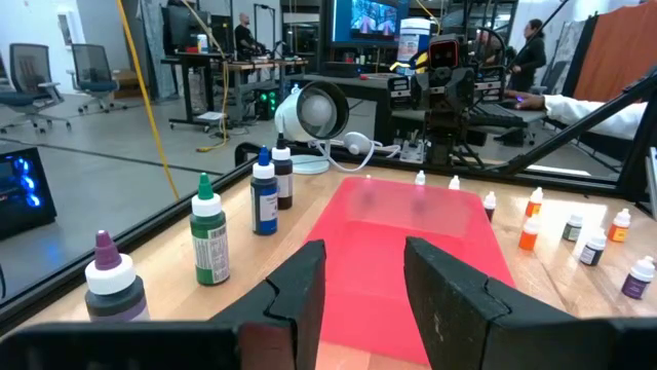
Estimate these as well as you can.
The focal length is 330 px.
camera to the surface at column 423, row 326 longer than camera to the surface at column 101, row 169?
No.
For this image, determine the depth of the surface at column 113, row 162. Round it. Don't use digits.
Two hundred ninety-six centimetres.
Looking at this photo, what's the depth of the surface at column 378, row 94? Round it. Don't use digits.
One hundred eight centimetres.
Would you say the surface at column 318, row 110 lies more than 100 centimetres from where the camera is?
No.
